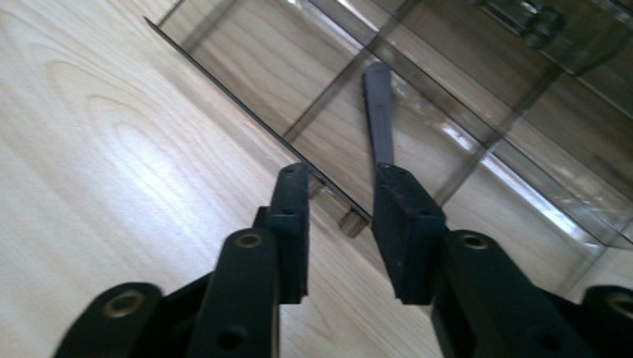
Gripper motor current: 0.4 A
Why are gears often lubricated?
Lubrication reduces friction and wear between the gear teeth.
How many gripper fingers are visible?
Two
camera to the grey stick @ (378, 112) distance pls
15.7 centimetres
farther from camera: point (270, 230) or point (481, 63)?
point (481, 63)
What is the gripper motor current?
0.4 A
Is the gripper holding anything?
It doesn't appear to be
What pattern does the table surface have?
It has a pale wood grain pattern.
